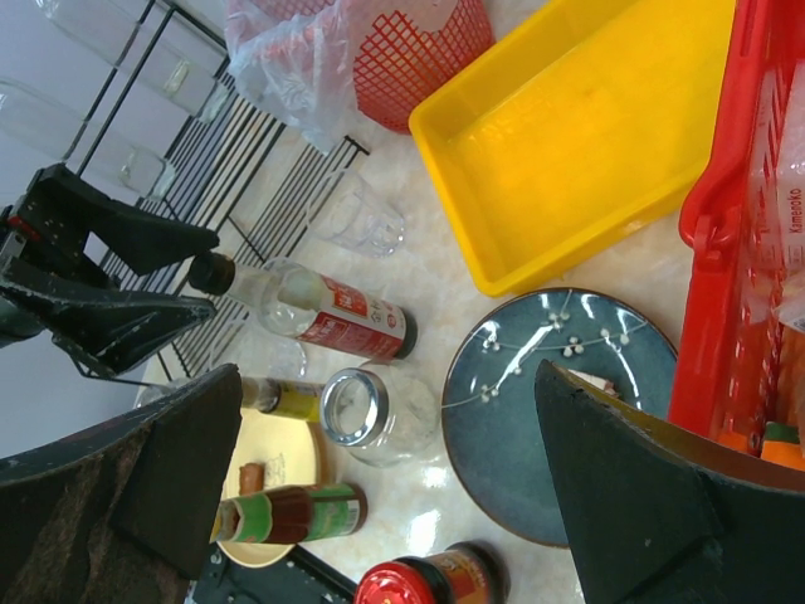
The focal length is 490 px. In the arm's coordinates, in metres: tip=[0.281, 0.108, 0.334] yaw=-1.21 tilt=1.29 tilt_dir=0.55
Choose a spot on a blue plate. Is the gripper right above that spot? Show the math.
Blue plate: at (588, 332)
Where the gripper would land: (615, 447)
Gap right in the picture ≈ -0.006 m
Gap up in the picture ≈ 0.095 m
Picture right, in the arm's axes = (cos(yaw), sin(yaw)) = (cos(-1.21), sin(-1.21)) = (0.353, -0.936)
Picture up, in the arm's axes = (-sin(yaw), cos(yaw)) = (0.936, 0.353)
Move = gap right · picture right + gap up · picture up = -0.006 · (0.353, -0.936) + 0.095 · (0.936, 0.353) = (0.087, 0.039) m
New position = tip + move = (0.281, 0.108) + (0.087, 0.039) = (0.368, 0.147) m
Distance to move = √(0.087² + 0.039²) = 0.095 m
Lined up (within 0.02 m)? 0.095 ≥ 0.02, so no
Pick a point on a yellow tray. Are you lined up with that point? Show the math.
Yellow tray: at (569, 139)
Where the gripper would land: (615, 447)
Gap right in the picture ≈ 0.003 m
Gap up in the picture ≈ 0.299 m
Picture right, in the arm's axes = (cos(yaw), sin(yaw)) = (cos(-1.21), sin(-1.21)) = (0.353, -0.936)
Picture up, in the arm's axes = (-sin(yaw), cos(yaw)) = (0.936, 0.353)
Move = gap right · picture right + gap up · picture up = 0.003 · (0.353, -0.936) + 0.299 · (0.936, 0.353) = (0.281, 0.103) m
New position = tip + move = (0.281, 0.108) + (0.281, 0.103) = (0.562, 0.211) m
Distance to move = √(0.281² + 0.103²) = 0.299 m
Lined up (within 0.02 m)? 0.299 ≥ 0.02, so no
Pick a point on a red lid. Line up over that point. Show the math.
Red lid: at (393, 581)
Where the gripper would land: (615, 447)
Gap right in the picture ≈ -0.130 m
Gap up in the picture ≈ -0.091 m
Picture right, in the arm's axes = (cos(yaw), sin(yaw)) = (cos(-1.21), sin(-1.21)) = (0.353, -0.936)
Picture up, in the arm's axes = (-sin(yaw), cos(yaw)) = (0.936, 0.353)
Move = gap right · picture right + gap up · picture up = -0.130 · (0.353, -0.936) + (-0.091) · (0.936, 0.353) = (-0.131, 0.090) m
New position = tip + move = (0.281, 0.108) + (-0.131, 0.090) = (0.150, 0.198) m
Distance to move = √((-0.131)² + 0.090²) = 0.159 m
Lined up before moving (within 0.02 m)? 0.159 ≥ 0.02, so no
